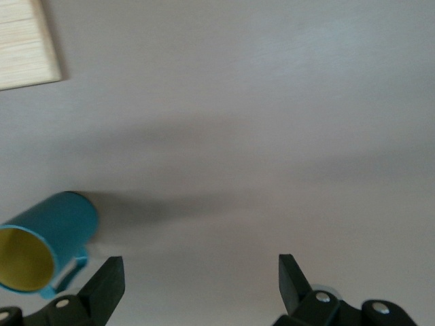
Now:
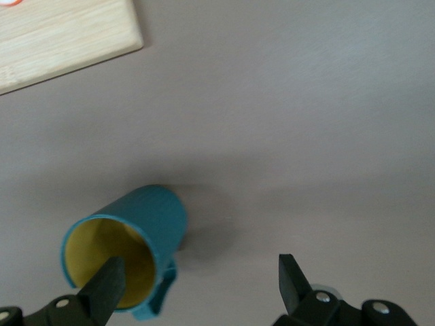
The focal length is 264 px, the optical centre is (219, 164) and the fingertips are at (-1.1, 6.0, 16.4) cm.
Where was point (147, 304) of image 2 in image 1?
[49, 287]
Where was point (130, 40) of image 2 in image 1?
[49, 76]
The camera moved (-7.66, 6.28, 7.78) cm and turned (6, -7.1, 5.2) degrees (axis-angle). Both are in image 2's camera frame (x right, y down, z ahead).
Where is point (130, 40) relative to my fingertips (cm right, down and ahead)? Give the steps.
In image 1: (49, 76)
Lens distortion: small
Without the rotation = (49, 76) rotated by (-6, 7.1, -5.2) degrees = (90, 123)
Parallax in y = 123 - 40 = 83 px
Pixels from centre = 123 - 164 = -41 px
Depth = (focal length * move down - pixels from centre * move ahead) / parallax = (264 * 6.28 - (-41) * 7.78) / 83 = (1657.92 - (-318.98)) / 83 = 1976.9 / 83 = 23.8 cm
Right of the camera = (x - centre x) * depth / focal length = (130 - 219) * 23.8 / 264 = -8.0 cm
Down from the camera = (y - centre y) * depth / focal length = (40 - 164) * 23.8 / 264 = -11.2 cm
From the fingertips = (right, down, depth) - fingertips = (-8.0, -11.2, 23.8) - (-1.1, 6.0, 16.4) = (-6.9, -17.2, 7.4) cm
Between the fingers? no
